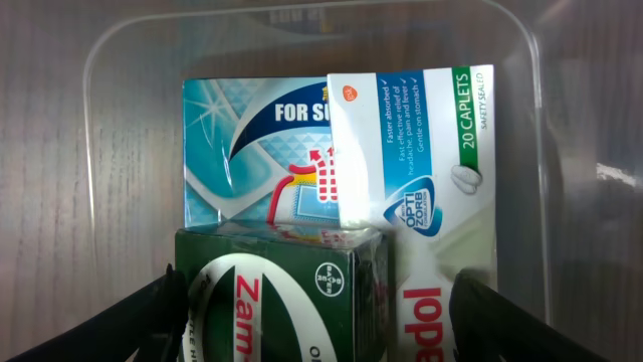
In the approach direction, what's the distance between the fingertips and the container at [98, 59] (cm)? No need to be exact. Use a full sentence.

The container at [98, 59] lies ahead of the gripper tips, along the gripper axis, by 9 cm.

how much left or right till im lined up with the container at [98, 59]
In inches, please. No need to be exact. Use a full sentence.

The lateral shift required before the jaws line up with the container at [98, 59] is 4 in left.

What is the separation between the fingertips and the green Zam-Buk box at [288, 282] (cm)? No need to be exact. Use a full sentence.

Measured from the fingertips, the green Zam-Buk box at [288, 282] is 2 cm away.

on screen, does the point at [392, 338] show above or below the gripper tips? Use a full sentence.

The point at [392, 338] appears below the gripper tips in the photo.

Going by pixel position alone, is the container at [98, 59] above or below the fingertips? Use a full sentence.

The container at [98, 59] appears above the fingertips in the picture.

